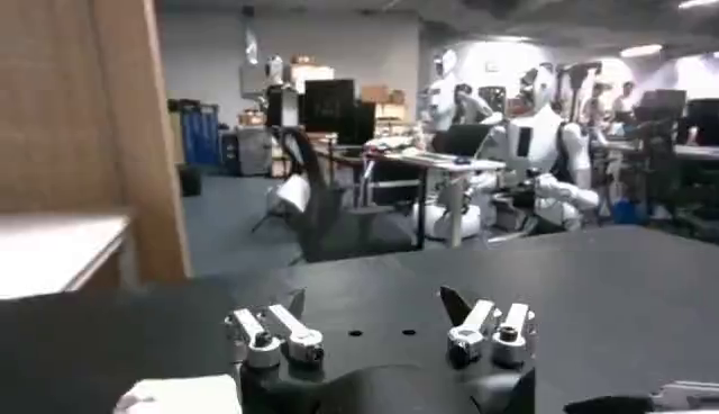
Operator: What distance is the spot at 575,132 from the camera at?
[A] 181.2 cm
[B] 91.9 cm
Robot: [A]
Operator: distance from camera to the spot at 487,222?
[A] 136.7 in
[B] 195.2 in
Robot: [A]
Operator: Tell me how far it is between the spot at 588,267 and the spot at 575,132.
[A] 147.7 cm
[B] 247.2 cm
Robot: [A]
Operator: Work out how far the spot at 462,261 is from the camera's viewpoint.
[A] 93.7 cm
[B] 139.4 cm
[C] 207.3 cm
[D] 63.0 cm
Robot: [D]
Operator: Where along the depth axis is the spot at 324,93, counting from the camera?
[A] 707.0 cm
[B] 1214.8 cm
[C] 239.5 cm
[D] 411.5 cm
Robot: [C]
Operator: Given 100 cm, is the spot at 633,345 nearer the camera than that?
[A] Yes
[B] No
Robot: [A]
